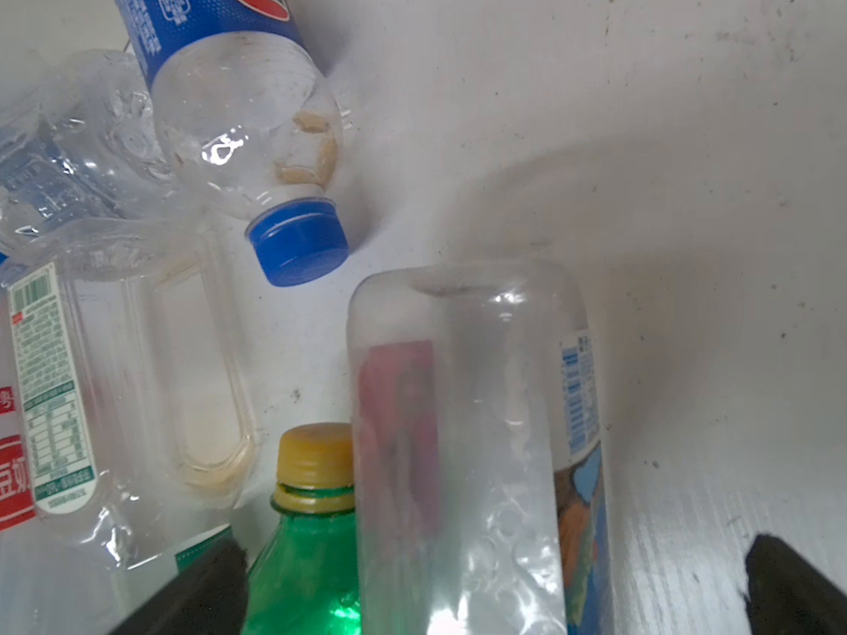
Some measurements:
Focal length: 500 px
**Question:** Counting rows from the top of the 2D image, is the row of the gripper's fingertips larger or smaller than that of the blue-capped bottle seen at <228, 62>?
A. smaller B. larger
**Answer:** B. larger

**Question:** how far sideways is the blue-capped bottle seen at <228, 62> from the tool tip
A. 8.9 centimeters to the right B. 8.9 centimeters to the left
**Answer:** B. 8.9 centimeters to the left

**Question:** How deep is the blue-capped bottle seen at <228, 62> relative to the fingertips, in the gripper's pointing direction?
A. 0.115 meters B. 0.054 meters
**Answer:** A. 0.115 meters

